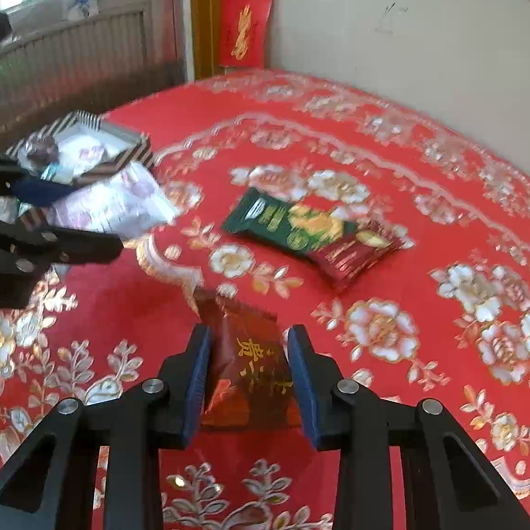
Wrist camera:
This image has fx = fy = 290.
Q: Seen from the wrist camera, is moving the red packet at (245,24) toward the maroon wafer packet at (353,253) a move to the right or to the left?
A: Right.
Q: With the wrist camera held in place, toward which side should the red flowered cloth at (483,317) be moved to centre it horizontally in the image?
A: Left.
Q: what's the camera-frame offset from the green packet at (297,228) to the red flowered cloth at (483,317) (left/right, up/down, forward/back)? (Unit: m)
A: Right 0.148 m, down 0.067 m, back 0.040 m.
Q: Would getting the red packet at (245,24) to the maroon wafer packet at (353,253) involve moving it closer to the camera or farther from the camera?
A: Closer.
